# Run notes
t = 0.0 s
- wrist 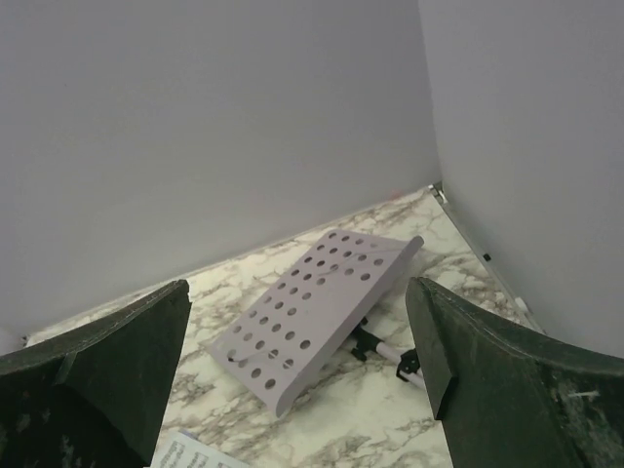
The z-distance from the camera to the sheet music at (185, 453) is 64.7 centimeters.
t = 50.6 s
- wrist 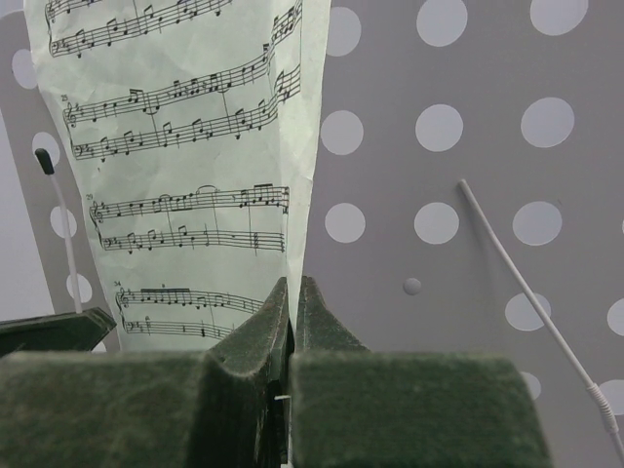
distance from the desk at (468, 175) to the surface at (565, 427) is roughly 13.3 centimeters
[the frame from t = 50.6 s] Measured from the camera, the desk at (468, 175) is 16.5 centimeters away.
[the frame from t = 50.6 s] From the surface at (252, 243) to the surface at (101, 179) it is 8.9 centimeters.
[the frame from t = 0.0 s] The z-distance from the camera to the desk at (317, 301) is 73.0 centimeters.
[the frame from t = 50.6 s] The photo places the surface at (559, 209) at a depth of 16.0 centimeters.
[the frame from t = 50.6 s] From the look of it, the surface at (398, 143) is 16.8 centimeters from the camera.
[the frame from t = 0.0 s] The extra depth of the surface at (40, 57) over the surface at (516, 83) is 16.1 centimeters.
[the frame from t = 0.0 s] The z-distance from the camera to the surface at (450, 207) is 86.5 centimeters.
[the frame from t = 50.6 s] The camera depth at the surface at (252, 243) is 17.5 centimeters.
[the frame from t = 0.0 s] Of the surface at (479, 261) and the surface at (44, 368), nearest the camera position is the surface at (44, 368).
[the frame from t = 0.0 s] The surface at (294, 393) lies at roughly 58.2 centimeters from the camera.
